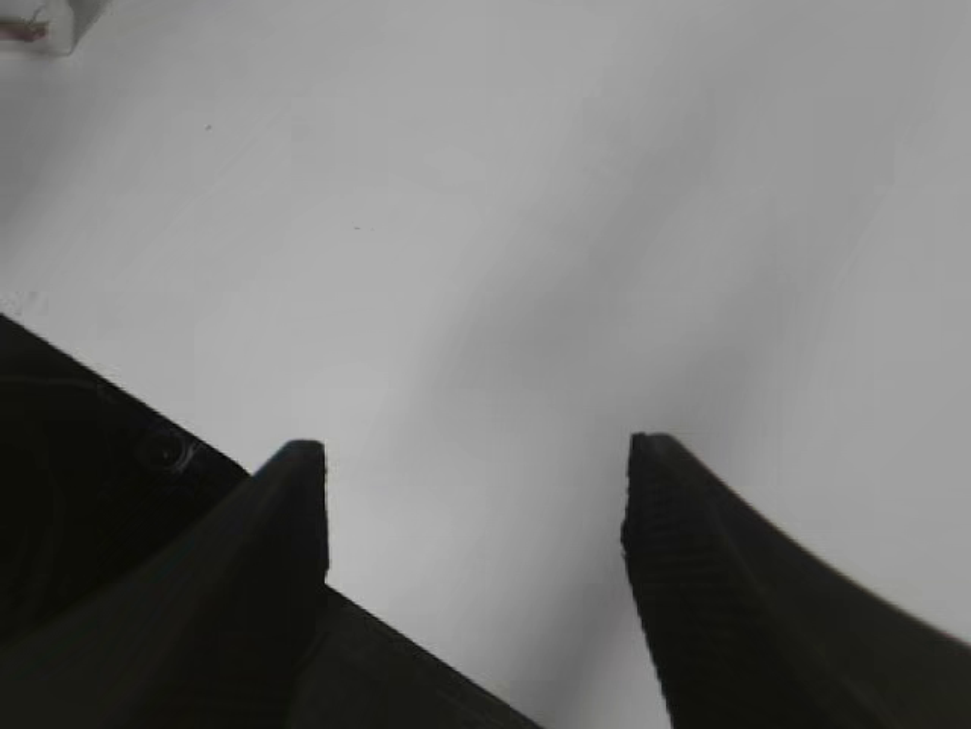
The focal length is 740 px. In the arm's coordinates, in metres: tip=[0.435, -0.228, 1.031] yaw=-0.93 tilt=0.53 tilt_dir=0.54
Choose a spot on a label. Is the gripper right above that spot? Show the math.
Label: at (31, 23)
Where the gripper would land: (442, 438)
Gap right in the image ≈ -0.208 m
Gap up in the image ≈ 0.214 m
Image right, in the arm's axes = (cos(yaw), sin(yaw)) = (cos(-0.93), sin(-0.93)) = (0.598, -0.802)
Image up, in the arm's axes = (-sin(yaw), cos(yaw)) = (0.802, 0.598)
Move = gap right × image right + gap up × image up = -0.208 × (0.598, -0.802) + 0.214 × (0.802, 0.598) = (0.047, 0.295) m
New position = tip + move = (0.435, -0.228) + (0.047, 0.295) = (0.482, 0.067) m
Length of the move = √(0.047² + 0.295²) = 0.299 m
Lined up (within 0.02 m)? 0.299 ≥ 0.02, so no
